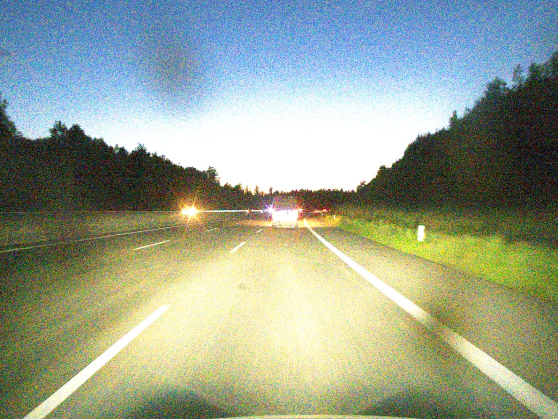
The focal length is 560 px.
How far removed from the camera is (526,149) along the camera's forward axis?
1324 inches

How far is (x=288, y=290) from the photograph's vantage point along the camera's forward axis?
1100cm

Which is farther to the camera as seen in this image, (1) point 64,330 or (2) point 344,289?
(2) point 344,289

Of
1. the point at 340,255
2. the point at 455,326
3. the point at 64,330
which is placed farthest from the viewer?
the point at 340,255

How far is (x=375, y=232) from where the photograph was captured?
3313cm

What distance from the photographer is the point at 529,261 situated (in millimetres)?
12618

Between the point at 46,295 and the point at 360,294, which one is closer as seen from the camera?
the point at 46,295

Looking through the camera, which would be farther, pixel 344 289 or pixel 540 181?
pixel 540 181

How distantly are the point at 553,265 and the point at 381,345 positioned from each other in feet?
21.6

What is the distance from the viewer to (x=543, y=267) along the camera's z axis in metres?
11.7

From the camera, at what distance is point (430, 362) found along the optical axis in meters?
5.83

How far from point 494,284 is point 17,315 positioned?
9707mm

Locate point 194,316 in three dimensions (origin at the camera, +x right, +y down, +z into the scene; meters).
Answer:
(-1.23, 1.49, 8.28)

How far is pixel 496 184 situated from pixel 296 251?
1411cm

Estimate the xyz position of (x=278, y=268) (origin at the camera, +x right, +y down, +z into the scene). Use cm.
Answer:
(-1, 153, 1525)

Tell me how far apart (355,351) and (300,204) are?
36504 millimetres

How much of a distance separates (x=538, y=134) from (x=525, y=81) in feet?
123

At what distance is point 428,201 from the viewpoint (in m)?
40.5

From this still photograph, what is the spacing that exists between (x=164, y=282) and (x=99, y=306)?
3040mm

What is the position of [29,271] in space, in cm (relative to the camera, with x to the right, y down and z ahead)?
(-593, 141, 1356)

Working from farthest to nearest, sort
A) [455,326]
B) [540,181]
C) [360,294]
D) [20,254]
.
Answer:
[540,181], [20,254], [360,294], [455,326]

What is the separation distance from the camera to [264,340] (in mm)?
6831

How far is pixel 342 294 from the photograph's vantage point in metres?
10.7
